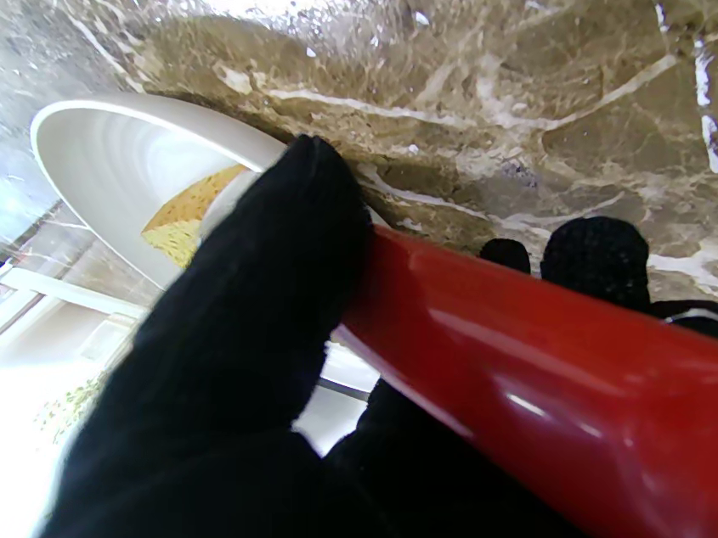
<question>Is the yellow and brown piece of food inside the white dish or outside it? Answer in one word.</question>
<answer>Inside</answer>
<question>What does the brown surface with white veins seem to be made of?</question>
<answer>Marble or similar stone</answer>
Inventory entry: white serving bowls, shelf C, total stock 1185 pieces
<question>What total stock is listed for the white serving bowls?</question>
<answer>The total stock listed is 1185 pieces.</answer>
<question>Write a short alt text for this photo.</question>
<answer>Black gripper holding a glossy red object near a white dish</answer>
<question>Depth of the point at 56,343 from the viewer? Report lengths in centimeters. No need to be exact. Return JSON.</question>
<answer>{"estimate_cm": 81}</answer>
